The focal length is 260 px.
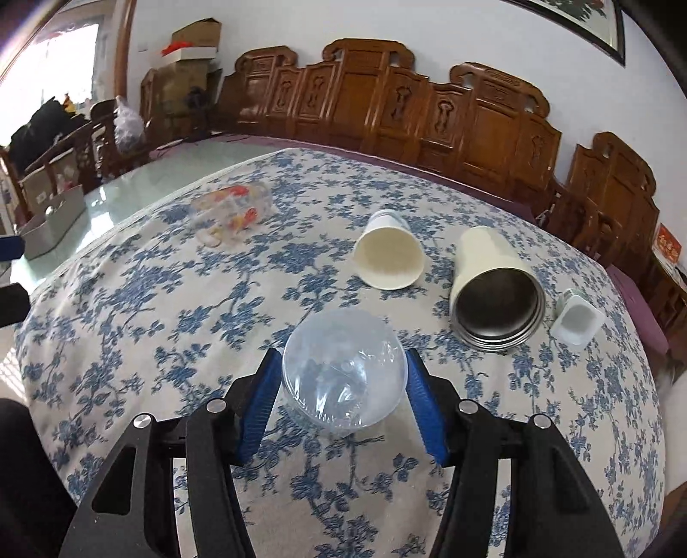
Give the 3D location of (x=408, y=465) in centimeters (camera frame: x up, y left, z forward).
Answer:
(-11.7, -4.4, 14.5)

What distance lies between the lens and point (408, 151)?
1130 millimetres

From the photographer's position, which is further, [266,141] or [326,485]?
[266,141]

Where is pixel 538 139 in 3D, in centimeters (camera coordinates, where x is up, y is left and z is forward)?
(70.5, -92.6, 83.3)

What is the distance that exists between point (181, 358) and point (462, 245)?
0.301 m

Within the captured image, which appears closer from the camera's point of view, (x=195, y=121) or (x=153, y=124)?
(x=153, y=124)

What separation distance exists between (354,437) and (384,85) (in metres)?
1.442

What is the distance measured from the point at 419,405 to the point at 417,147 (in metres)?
1.293

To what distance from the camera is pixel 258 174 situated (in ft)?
1.629

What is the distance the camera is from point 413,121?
1.062 meters

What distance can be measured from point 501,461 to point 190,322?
284 millimetres

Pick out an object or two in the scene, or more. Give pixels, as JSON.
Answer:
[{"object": "clear plastic cup", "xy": [344, 369]}, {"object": "small white container", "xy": [576, 320]}]

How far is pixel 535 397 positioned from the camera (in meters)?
0.186

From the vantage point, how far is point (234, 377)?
0.589 ft

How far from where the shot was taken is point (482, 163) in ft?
3.310

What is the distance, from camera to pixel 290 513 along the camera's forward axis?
0.113 m

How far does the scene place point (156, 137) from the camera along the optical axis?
114.8cm

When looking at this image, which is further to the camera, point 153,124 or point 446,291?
point 153,124
